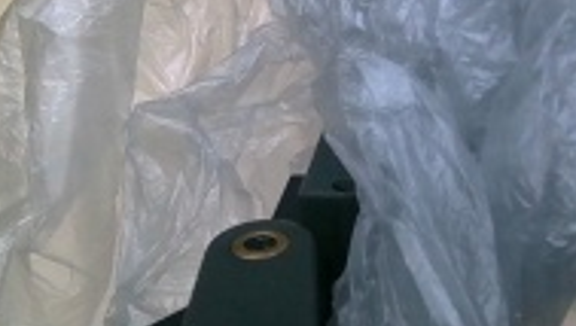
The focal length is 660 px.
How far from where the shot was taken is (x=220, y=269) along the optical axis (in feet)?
0.243

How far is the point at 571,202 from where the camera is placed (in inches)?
3.25

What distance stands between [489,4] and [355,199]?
4.0 cm

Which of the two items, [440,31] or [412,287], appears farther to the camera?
[440,31]

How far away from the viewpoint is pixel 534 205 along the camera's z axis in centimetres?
8.5

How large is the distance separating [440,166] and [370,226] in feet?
0.042

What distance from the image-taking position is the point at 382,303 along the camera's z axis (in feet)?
0.265

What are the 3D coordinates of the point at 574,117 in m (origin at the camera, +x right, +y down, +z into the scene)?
(0.039, -0.006, 0.085)

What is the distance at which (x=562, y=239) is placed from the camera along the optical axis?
0.274 ft

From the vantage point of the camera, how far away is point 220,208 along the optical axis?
0.164 m

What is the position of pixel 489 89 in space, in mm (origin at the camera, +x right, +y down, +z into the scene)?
(29, -10, 92)

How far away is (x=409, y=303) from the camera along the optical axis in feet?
0.261

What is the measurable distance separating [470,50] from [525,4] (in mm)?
11

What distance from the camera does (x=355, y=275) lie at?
83mm

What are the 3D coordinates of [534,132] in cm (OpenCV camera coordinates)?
(3.4, -0.4, 8.6)

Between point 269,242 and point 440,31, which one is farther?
point 440,31

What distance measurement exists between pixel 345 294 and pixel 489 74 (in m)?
0.038

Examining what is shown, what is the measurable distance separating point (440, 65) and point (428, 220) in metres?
0.027

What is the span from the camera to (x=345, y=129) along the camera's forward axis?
0.299 feet
